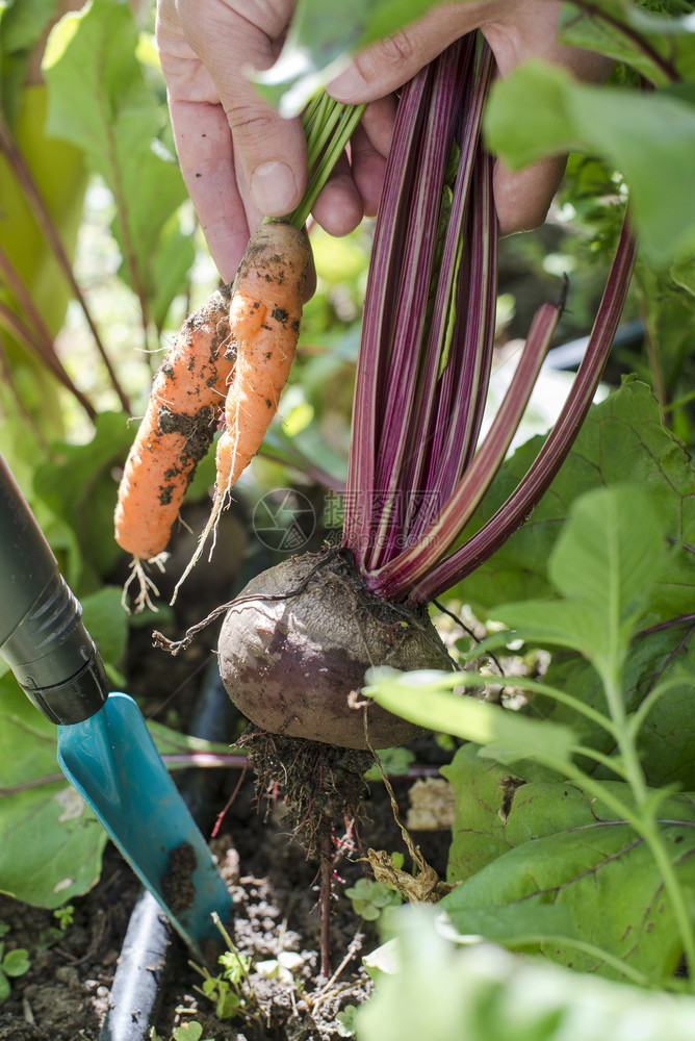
If you measured the orange carrot at pixel [259, 349] with a tape, what would you get along its longest side? Use centimeters. Round it. Spell it out.
Fourteen centimetres
distance camera the red plant stem at pixel [467, 347]
Use centimeters. Round it. Spell it out.
Thirty-six centimetres
What distance is there between the red plant stem at pixel [467, 347] and the orange carrot at pixel [259, 349]? Use centimeters. Round it. Spell it out.
Eight centimetres
